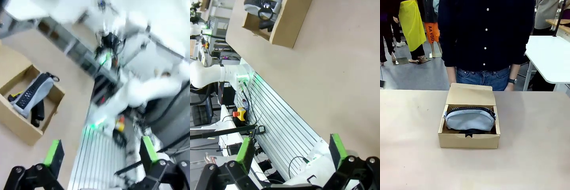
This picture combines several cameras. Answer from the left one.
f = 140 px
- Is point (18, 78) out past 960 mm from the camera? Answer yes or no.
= no
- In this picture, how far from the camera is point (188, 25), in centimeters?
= 260.9
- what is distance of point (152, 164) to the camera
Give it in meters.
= 0.095
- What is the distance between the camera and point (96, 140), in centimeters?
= 86.9
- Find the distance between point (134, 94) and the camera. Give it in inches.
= 30.5
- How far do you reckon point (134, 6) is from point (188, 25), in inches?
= 55.2
